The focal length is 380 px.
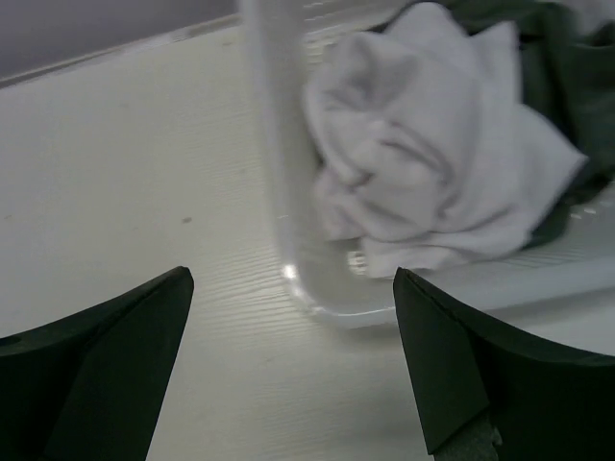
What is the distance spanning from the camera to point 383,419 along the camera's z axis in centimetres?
30.4

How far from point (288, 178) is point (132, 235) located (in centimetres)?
20.1

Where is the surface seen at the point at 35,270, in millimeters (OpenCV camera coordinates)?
(-280, 35, 382)

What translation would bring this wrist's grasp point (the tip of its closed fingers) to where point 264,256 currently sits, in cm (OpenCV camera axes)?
(-3.4, 0.3, 20.1)

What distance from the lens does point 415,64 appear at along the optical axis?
232 millimetres

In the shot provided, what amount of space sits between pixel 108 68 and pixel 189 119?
13.1 cm

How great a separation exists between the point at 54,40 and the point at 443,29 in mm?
433

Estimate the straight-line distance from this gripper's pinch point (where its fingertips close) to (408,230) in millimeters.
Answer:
149

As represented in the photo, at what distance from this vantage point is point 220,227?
1.192 ft

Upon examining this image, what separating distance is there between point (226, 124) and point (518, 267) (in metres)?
0.31

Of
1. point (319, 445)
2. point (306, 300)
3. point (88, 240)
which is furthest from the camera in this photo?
point (88, 240)

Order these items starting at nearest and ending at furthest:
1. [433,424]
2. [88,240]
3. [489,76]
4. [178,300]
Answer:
[433,424] → [178,300] → [489,76] → [88,240]

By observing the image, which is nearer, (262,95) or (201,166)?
(262,95)

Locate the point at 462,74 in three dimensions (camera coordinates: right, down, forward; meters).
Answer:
(0.099, -0.104, 0.240)

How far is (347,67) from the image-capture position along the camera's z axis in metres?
0.26

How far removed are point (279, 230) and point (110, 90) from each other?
31.3 cm

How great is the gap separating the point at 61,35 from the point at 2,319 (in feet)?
1.05

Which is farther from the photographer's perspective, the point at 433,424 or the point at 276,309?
the point at 276,309

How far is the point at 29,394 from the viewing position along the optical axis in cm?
6.3

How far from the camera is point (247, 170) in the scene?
14.69 inches

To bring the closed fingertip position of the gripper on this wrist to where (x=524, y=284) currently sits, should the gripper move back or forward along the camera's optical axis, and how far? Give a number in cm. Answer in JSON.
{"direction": "forward", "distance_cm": 6.8}

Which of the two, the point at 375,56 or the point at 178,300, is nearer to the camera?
the point at 178,300

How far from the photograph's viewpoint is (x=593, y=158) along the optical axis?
0.25 meters

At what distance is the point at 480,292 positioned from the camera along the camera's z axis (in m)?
0.22

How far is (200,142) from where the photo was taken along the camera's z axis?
15.29 inches

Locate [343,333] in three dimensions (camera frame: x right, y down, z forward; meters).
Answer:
(0.031, 0.084, 0.324)

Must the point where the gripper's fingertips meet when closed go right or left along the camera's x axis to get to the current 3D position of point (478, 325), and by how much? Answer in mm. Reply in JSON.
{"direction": "right", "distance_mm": 47}
